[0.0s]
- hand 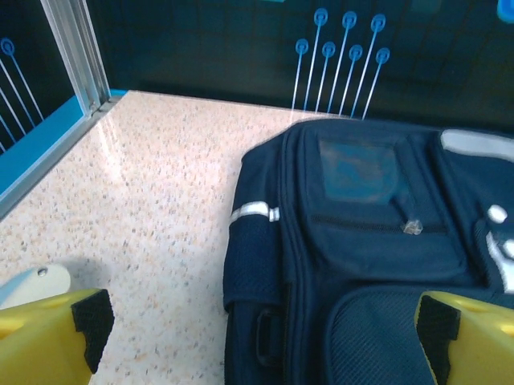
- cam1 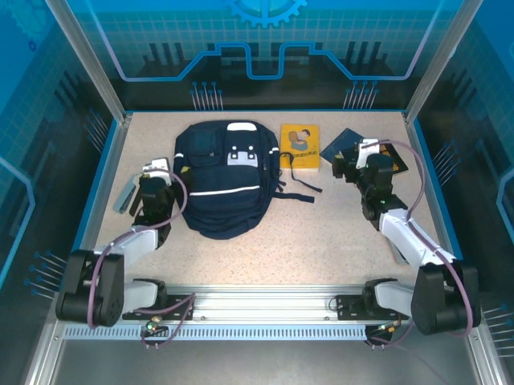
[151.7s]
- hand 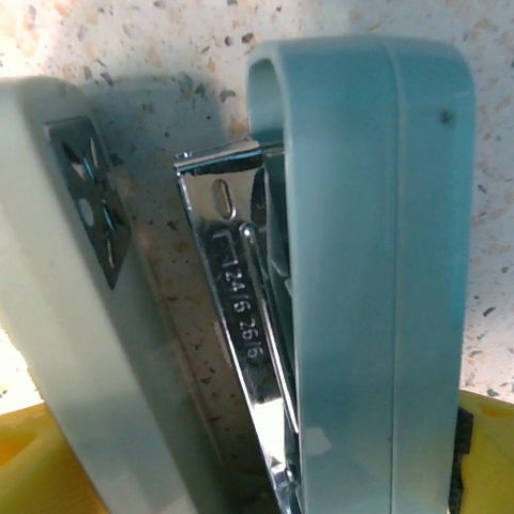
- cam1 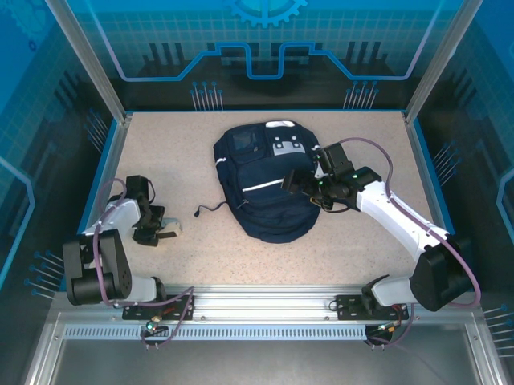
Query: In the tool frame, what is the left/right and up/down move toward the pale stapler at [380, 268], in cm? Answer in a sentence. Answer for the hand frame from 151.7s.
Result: Move 1.4 centimeters to the right and 4.6 centimeters up to align with the pale stapler at [380, 268].
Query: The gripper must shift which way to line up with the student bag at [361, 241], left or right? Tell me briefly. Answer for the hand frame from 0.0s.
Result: From what I can see, right.
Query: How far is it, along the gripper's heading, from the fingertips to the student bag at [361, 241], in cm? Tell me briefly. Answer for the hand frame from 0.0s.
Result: Around 12.1 centimeters to go.
